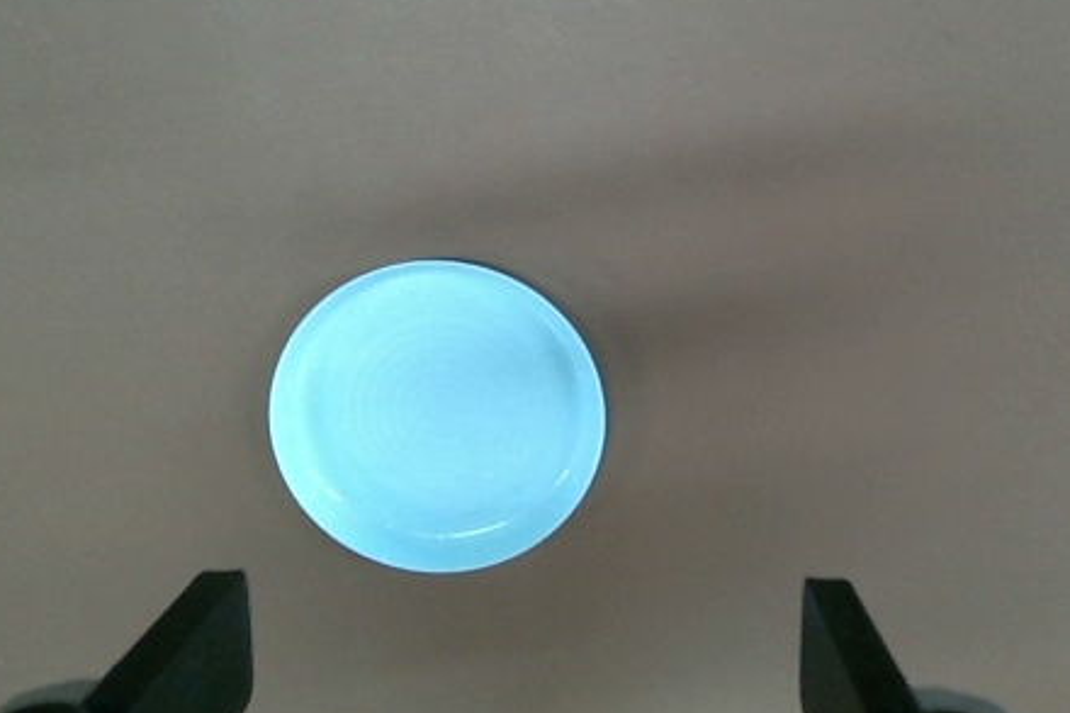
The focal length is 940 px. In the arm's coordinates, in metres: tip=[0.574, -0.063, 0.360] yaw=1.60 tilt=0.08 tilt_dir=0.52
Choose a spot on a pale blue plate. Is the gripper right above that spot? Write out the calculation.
Pale blue plate: pixel (436, 414)
Where the gripper would land: (545, 244)
Gap right in the image ≈ -0.064 m
Gap up in the image ≈ -0.097 m
Image right, in the arm's axes = (cos(yaw), sin(yaw)) = (cos(1.60), sin(1.60)) = (-0.029, 1.000)
Image up, in the arm's axes = (-sin(yaw), cos(yaw)) = (-1.000, -0.029)
Move = gap right × image right + gap up × image up = -0.064 × (-0.029, 1.000) + (-0.097) × (-1.000, -0.029) = (0.099, -0.061) m
Goal = tip + move = (0.574, -0.063) + (0.099, -0.061) = (0.673, -0.124) m
Length of the move = √(0.099² + (-0.061)²) = 0.116 m
Lined up (within 0.02 m)? 0.116 ≥ 0.02, so no
